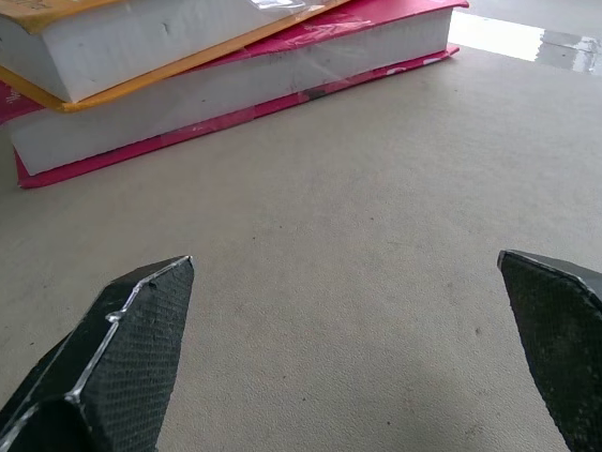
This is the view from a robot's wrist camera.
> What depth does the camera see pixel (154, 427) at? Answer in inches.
3.0 in.
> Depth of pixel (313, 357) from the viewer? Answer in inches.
4.6 in.
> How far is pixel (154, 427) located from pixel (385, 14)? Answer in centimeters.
22.8 cm.
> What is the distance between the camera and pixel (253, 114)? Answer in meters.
0.223 m.
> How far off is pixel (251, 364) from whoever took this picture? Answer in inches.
4.6 in.
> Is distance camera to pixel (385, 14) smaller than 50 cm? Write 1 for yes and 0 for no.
1
